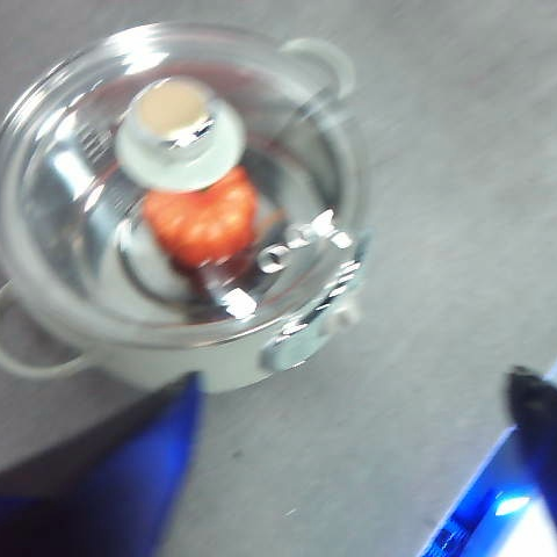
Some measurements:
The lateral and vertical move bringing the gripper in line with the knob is 0.10 m to the left and 0.05 m up.
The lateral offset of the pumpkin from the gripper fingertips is 0.11 m to the left.
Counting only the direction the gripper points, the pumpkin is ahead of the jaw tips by 0.26 m.
